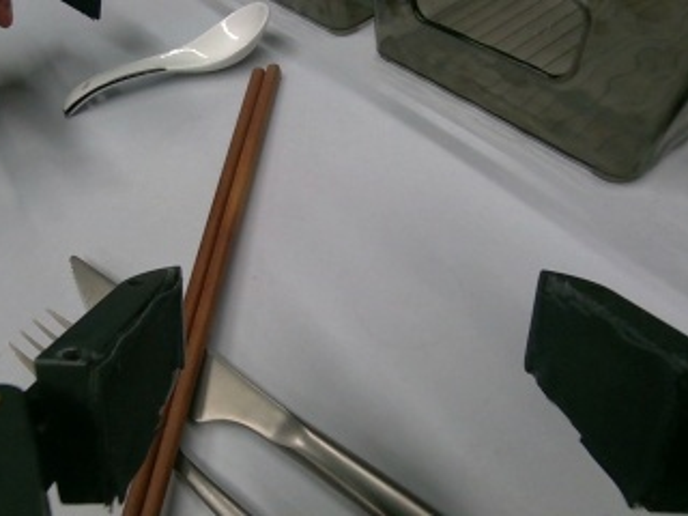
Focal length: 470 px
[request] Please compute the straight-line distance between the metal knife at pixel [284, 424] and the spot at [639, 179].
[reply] 16.3 centimeters
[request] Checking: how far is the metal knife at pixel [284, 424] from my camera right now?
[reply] 14.4 centimeters
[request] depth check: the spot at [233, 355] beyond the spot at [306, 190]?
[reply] no
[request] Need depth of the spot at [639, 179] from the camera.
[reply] 19.0 centimeters
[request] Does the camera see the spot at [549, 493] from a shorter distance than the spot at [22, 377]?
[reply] yes
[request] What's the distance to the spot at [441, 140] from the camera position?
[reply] 21.5 centimeters
